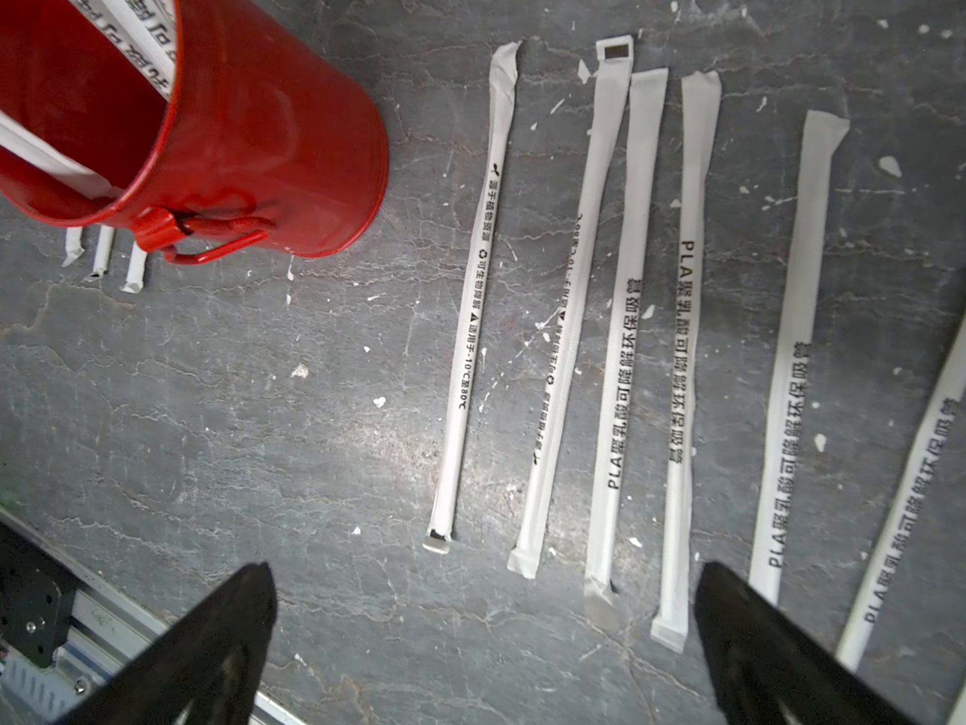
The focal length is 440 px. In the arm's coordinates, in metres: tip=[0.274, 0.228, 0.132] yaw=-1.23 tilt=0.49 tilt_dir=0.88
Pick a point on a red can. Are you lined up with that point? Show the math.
Red can: pixel (251, 161)
Where the gripper would land: (559, 436)
Gap right in the image ≈ -0.095 m
Gap up in the image ≈ 0.101 m
Image right, in the arm's axes = (cos(yaw), sin(yaw)) = (cos(-1.23), sin(-1.23)) = (0.334, -0.942)
Image up, in the arm's axes = (-sin(yaw), cos(yaw)) = (0.942, 0.334)
Move = gap right × image right + gap up × image up = -0.095 × (0.334, -0.942) + 0.101 × (0.942, 0.334) = (0.063, 0.123) m
Goal = tip + move = (0.274, 0.228) + (0.063, 0.123) = (0.337, 0.351) m
Length of the move = √(0.063² + 0.123²) = 0.138 m
Lined up (within 0.02 m)? 0.138 ≥ 0.02, so no
